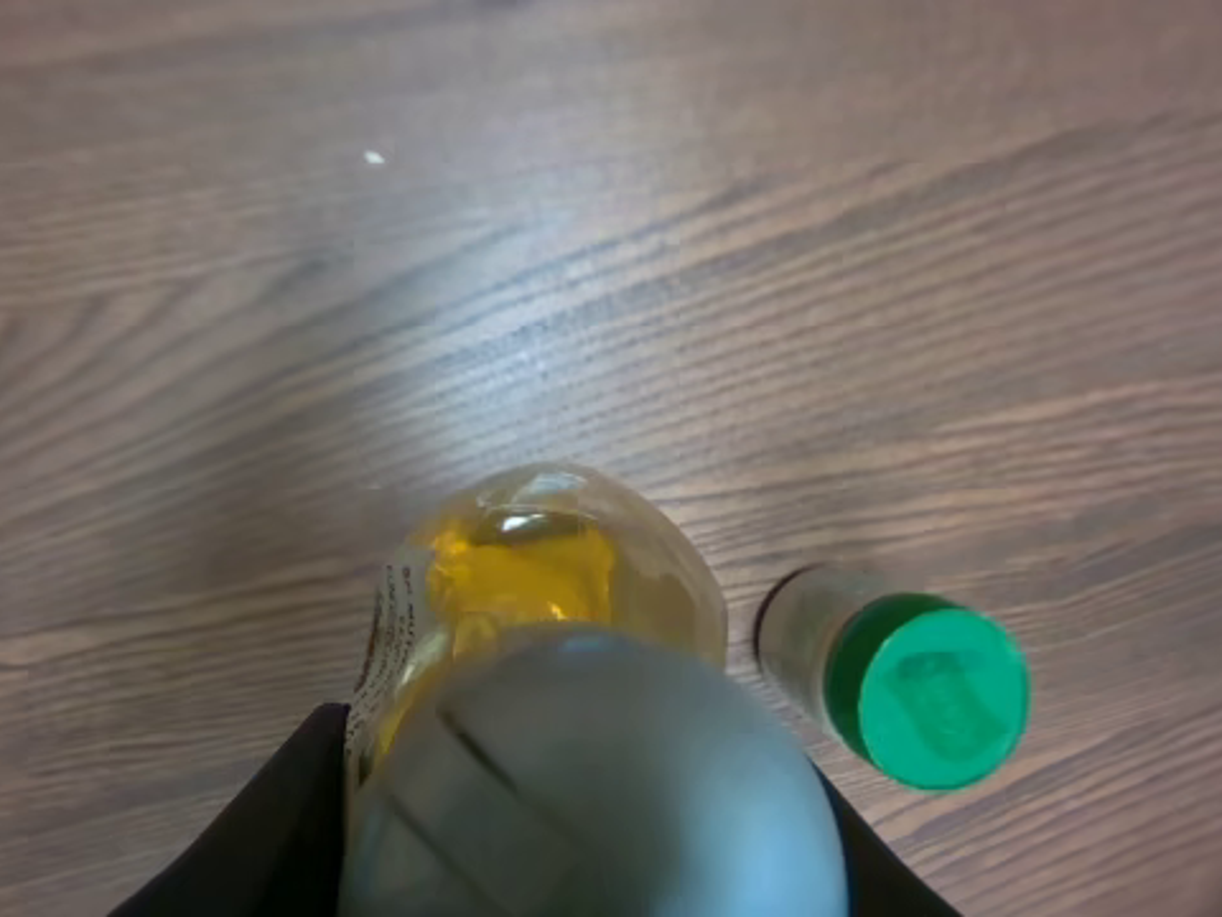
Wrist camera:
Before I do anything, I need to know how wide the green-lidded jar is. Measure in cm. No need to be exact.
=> 6 centimeters
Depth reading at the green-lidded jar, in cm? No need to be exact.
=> 28 centimeters
